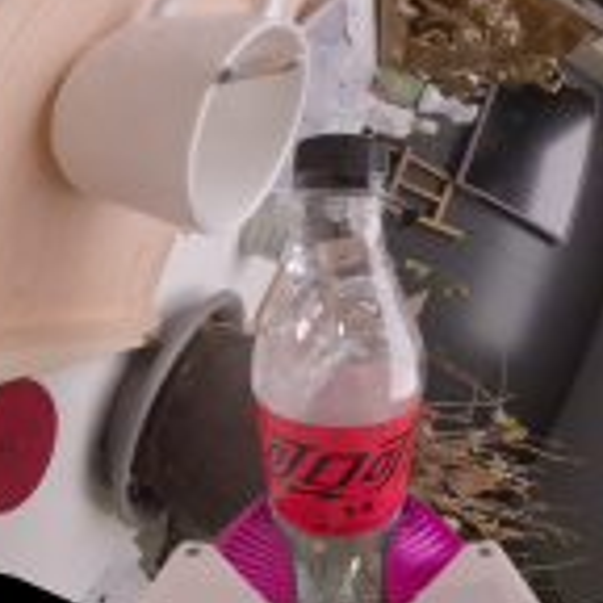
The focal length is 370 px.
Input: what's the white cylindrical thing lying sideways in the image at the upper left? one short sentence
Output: It's a white mug.
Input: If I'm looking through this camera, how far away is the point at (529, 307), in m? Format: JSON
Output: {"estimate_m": 2.18}
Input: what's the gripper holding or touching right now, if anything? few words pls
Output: clear plastic bottle with red label
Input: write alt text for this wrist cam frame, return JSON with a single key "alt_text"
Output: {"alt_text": "Clear plastic bottle with a red label and black cap between magenta gripper fingers, with a white mug, a plant pot and dry twigs around it."}
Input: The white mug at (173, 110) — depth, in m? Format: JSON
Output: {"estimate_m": 0.09}
